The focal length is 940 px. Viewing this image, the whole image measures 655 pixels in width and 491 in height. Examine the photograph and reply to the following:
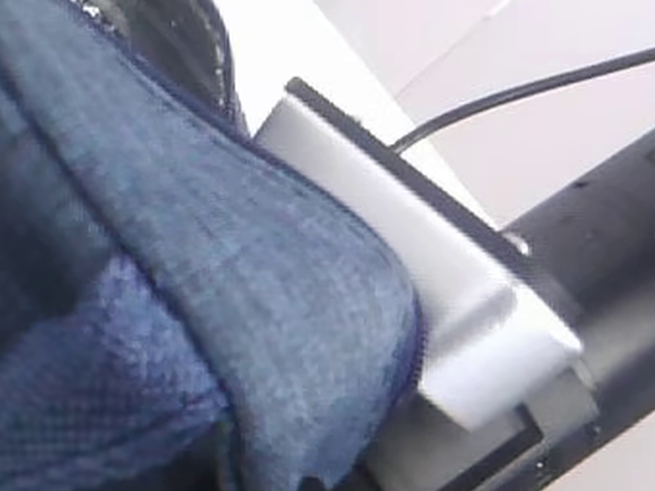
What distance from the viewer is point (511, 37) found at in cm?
106.6

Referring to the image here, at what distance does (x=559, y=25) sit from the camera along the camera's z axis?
40.95 inches

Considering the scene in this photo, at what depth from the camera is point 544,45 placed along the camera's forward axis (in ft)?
3.46

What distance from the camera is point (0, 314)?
8.9 cm

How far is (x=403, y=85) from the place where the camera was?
1.14 metres

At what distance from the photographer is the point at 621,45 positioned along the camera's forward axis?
3.338 feet
